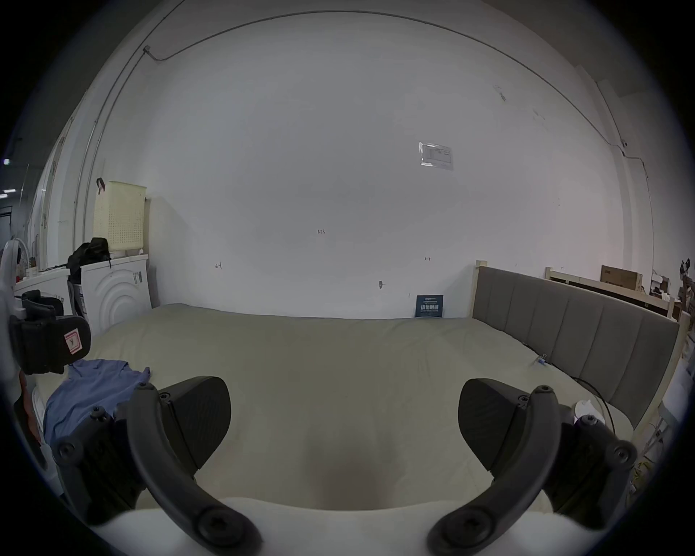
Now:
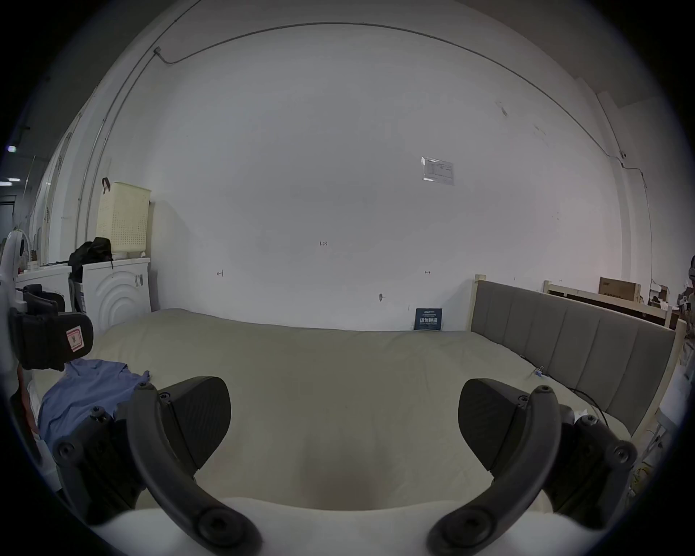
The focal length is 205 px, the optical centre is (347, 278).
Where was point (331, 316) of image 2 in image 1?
[331, 306]
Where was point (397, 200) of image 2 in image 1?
[396, 186]
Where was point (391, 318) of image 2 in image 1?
[392, 305]
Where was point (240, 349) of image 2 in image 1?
[241, 342]
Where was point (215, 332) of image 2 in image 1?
[215, 326]
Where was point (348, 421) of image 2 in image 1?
[348, 412]
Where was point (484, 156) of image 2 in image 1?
[483, 141]
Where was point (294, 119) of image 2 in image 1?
[288, 108]
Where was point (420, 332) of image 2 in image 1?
[421, 319]
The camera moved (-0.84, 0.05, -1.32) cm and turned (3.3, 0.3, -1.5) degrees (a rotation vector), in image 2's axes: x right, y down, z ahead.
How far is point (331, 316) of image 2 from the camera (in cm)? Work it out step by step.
Same point in image 1: (331, 306)
Lens distortion: small
With the camera's turn undone = (331, 306) rotated by (-3.3, -0.3, 1.5) degrees = (329, 318)
Shift in x = 329 - 331 = -2 px, too small to triangulate
Estimated depth ≈ 114.6 cm
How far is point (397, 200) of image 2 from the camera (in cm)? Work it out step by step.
Same point in image 1: (396, 186)
Lens distortion: too large to triangulate
Estimated depth ≈ 109.4 cm
